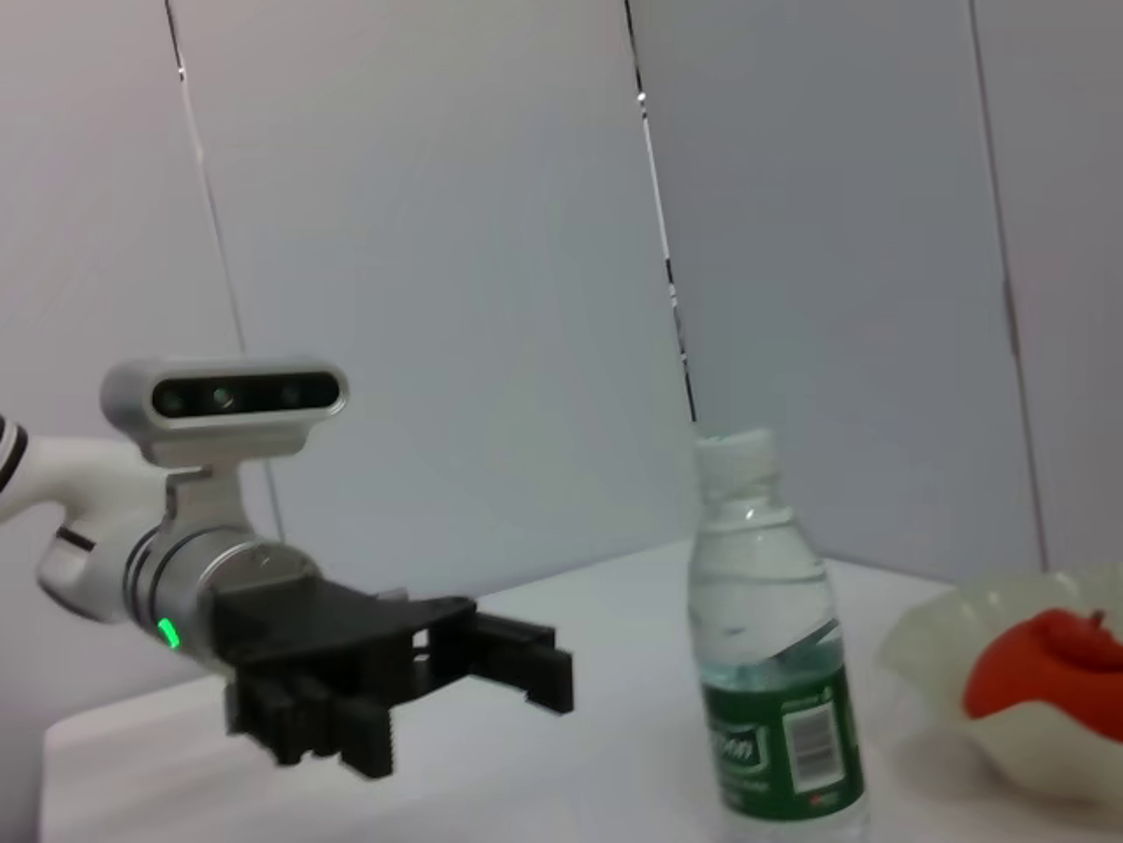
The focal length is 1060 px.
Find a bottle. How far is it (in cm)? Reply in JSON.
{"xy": [771, 659], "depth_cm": 40.8}
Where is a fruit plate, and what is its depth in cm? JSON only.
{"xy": [948, 641], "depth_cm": 52.7}
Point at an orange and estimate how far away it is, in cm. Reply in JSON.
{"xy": [1051, 664], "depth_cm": 44.6}
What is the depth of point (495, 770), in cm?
57.6
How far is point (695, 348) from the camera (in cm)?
101.2
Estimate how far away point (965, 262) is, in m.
0.695
